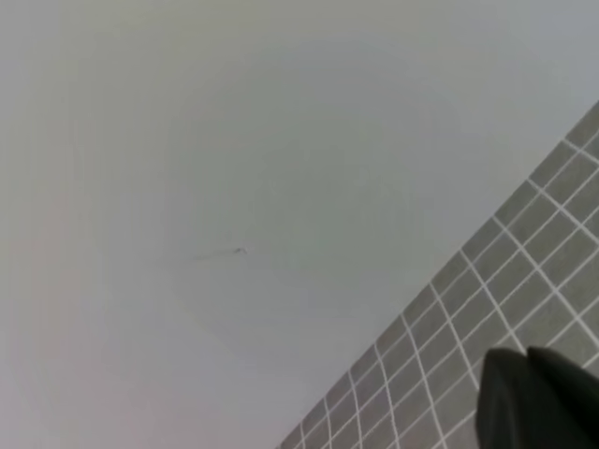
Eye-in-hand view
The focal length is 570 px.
(1) How far into the scene is point (536, 149), counting from the camera (centimeters)?
Solution: Around 55.0 cm.
(2) Between point (460, 373) and point (133, 250), what's closest to the camera?
Solution: Point (460, 373).
(3) Point (234, 145) is how far from the camera (centimeters)?
Solution: Around 53.6 cm.
(4) Distance of point (488, 267) from the lens (centimeters)?
Solution: Around 53.2 cm.
(5) How far would I have to move to get from point (488, 267) to point (460, 373) in a straight line (centimeters)?
Solution: Around 10.9 cm.
